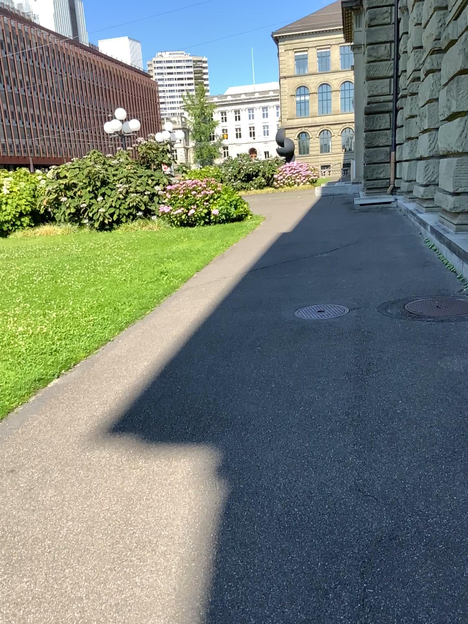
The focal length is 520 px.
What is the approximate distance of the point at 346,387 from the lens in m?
3.47

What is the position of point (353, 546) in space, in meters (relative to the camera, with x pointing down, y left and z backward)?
(0.95, -0.48, -2.06)

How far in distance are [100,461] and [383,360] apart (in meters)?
2.14

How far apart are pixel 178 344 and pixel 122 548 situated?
8.36ft

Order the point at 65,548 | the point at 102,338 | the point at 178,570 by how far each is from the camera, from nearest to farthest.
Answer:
the point at 178,570 < the point at 65,548 < the point at 102,338

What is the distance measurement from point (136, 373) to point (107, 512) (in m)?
1.69

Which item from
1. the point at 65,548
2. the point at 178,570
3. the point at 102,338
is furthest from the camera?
the point at 102,338

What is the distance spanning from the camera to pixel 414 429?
2857 millimetres

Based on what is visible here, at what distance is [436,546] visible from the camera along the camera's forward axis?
201 centimetres

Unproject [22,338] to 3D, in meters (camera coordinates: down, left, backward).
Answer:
(0.31, 1.91, -4.72)

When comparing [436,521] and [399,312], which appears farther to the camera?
[399,312]

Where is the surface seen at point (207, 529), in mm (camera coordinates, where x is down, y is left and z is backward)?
(967, 111, -2246)

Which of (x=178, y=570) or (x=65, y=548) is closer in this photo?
(x=178, y=570)

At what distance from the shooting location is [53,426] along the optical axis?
3.28 m

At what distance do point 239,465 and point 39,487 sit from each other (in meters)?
1.02

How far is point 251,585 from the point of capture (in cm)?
193

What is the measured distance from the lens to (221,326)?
4969mm

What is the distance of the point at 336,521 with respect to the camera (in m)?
2.20

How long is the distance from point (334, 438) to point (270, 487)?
546 millimetres

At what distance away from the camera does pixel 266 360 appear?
407cm

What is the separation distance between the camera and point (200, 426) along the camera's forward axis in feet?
10.3

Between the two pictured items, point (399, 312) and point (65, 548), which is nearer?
point (65, 548)

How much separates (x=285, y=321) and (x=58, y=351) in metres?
2.07
